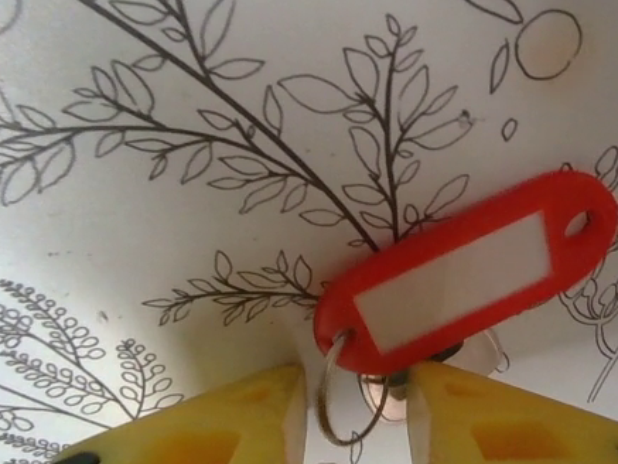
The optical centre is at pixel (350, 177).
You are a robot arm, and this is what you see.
Input: Express the location of the red key tag relative to the camera as a 3D vector in meters, with the axes being x right, y down, z forward.
Output: 0.023, 0.012, 0.083
Input: Please provide the camera-relative position of the white label as an (x, y, z) triple in meters, using the convention x right, y down, z forward.
Output: 0.020, 0.015, 0.084
